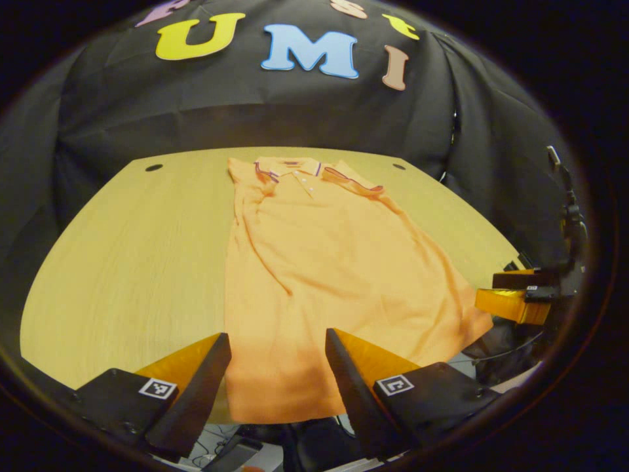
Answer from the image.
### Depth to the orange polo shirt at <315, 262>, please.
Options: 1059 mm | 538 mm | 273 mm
273 mm

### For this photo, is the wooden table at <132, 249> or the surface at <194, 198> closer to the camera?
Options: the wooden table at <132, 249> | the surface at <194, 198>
the wooden table at <132, 249>

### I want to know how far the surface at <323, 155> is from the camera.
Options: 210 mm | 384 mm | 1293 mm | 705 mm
705 mm

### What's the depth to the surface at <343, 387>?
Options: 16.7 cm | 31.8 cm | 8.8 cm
8.8 cm

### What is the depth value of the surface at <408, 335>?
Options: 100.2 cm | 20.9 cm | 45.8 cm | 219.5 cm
20.9 cm

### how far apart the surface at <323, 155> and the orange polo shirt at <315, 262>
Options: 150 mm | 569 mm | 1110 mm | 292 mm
569 mm

